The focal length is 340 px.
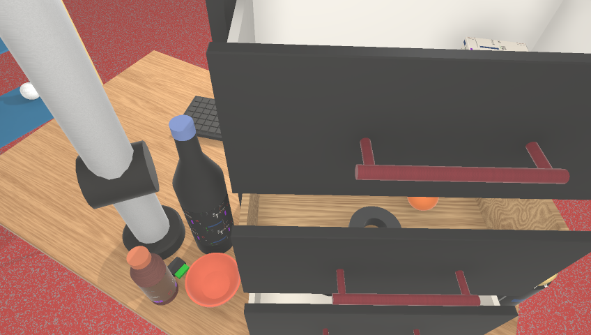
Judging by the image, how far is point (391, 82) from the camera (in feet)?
0.71

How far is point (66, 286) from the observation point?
1492mm

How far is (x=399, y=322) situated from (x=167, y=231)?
0.42 metres

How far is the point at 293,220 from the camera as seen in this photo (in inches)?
19.00

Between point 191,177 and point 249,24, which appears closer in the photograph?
point 249,24

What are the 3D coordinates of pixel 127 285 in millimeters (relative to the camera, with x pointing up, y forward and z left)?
(-206, 597, 292)

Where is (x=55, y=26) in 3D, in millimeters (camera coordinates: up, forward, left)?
(132, 321, 225)

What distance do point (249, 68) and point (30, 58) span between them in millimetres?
257

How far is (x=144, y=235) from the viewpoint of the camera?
23.15 inches

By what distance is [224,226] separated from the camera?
580mm

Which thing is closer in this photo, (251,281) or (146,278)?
(251,281)

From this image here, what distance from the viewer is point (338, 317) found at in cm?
43.8

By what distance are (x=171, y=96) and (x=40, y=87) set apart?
1.903ft

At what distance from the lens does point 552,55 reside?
0.21 meters

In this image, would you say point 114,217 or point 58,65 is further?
point 114,217

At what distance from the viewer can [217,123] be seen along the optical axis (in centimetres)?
83.4

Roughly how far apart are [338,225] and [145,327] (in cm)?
127.5
